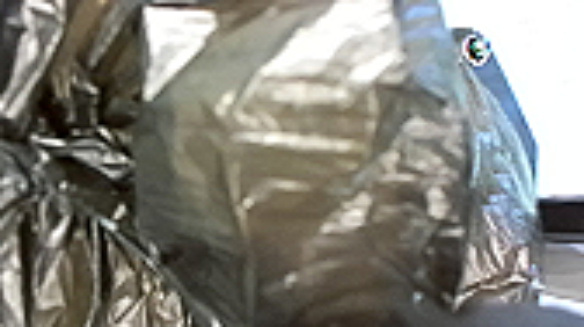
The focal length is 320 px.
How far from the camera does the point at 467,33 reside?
566mm

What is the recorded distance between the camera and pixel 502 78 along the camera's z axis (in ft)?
1.913

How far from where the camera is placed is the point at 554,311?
0.293ft
